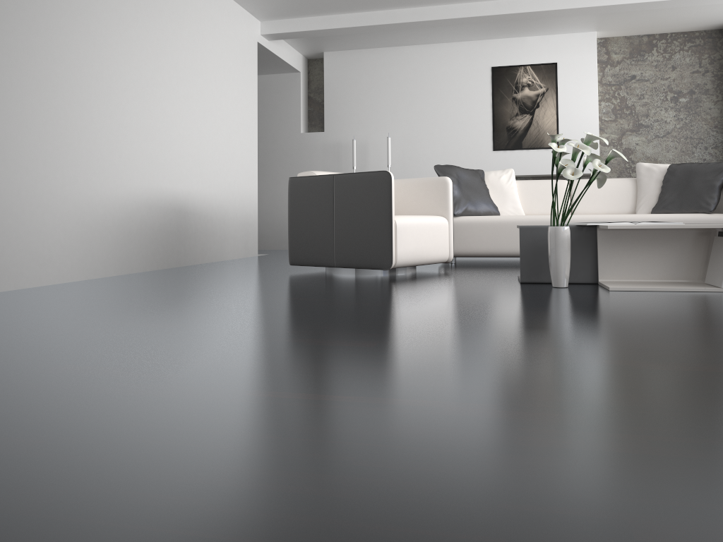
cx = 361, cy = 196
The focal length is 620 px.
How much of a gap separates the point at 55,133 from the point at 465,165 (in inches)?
191

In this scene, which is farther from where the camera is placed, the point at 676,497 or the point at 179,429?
the point at 179,429

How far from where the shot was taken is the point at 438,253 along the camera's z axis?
418 cm

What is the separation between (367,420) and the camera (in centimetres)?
108

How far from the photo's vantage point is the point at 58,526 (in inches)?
27.9

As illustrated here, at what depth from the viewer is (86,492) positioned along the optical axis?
80cm

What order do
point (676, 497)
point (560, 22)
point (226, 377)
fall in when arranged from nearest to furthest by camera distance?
point (676, 497), point (226, 377), point (560, 22)

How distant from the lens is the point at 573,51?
7173 millimetres

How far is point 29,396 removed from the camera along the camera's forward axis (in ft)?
4.08

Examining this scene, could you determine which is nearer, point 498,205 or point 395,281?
point 395,281

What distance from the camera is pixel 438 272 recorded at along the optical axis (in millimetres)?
4210

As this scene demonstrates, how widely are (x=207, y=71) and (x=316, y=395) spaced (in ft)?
15.3

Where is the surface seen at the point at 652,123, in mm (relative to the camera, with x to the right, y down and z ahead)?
(3368, -850, 7207)

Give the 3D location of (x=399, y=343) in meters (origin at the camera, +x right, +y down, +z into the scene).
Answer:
(0.11, 0.42, 1.76)

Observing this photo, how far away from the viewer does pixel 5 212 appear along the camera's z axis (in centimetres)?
325

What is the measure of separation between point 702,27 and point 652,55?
1.91 feet

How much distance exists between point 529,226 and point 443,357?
198cm

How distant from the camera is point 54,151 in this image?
3611mm

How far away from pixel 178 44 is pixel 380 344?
3938 millimetres

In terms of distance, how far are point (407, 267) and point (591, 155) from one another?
1.36m

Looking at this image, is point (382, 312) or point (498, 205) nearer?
point (382, 312)

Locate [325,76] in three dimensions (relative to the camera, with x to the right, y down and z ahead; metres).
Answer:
(-0.45, -1.52, 7.86)

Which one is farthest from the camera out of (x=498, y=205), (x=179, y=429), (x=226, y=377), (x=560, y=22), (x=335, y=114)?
(x=335, y=114)
